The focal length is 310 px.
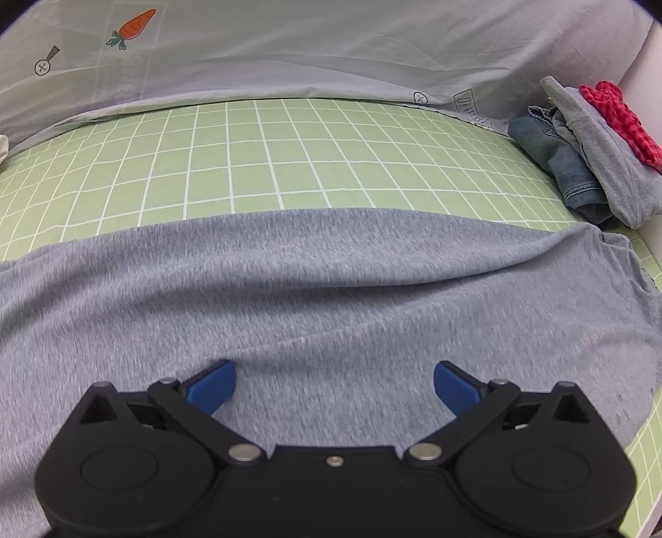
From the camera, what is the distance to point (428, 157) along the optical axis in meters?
0.340

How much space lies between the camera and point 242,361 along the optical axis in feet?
0.494

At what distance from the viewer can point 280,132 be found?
0.310 metres

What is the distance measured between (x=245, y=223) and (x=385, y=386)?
137 millimetres

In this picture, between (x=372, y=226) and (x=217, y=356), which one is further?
(x=372, y=226)

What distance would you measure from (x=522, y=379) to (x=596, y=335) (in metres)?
0.111

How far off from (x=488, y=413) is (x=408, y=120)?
44.7cm

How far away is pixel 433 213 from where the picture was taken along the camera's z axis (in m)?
0.247

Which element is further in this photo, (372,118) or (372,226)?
(372,118)

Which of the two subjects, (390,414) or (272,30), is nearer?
(390,414)

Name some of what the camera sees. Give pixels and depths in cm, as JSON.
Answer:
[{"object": "grey T-shirt", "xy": [315, 298], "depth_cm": 18.5}, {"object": "green checked sheet", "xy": [257, 157], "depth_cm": 27.1}]

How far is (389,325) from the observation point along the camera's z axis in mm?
177

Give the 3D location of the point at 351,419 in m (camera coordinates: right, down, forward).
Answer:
(0.007, 0.067, 0.146)

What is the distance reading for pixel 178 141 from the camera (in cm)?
27.1

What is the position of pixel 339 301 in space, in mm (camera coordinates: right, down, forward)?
(0, 8, 187)

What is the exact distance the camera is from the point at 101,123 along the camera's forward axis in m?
0.282

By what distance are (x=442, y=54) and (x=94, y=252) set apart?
54.0 centimetres

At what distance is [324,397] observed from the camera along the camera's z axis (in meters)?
0.148
